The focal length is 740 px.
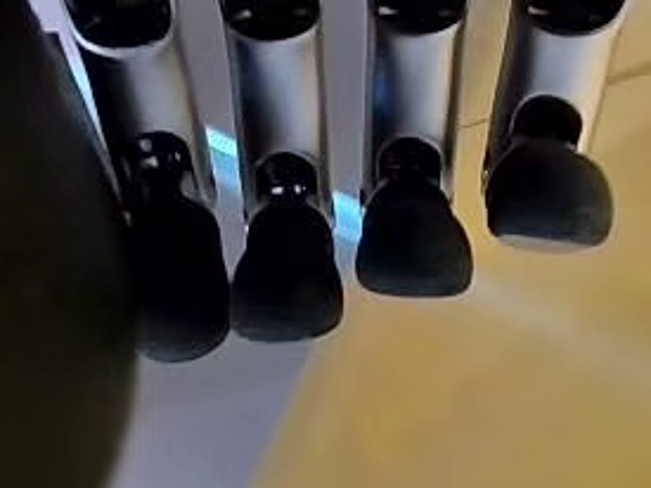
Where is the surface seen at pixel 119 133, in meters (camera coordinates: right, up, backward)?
(-0.027, 0.014, -0.100)

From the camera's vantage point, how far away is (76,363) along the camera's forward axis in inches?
3.44

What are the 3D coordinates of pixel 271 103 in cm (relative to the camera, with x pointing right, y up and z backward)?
(-0.8, 2.0, -11.2)

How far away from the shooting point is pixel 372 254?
116 millimetres

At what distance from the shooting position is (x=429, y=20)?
0.339ft

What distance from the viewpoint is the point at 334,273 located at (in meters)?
0.12

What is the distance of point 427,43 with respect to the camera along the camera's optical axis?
0.350 feet

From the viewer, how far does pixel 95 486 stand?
9.8 centimetres

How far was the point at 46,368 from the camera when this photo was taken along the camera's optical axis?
0.08 metres

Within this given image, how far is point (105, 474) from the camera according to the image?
10.3cm

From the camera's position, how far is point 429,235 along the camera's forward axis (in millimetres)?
115
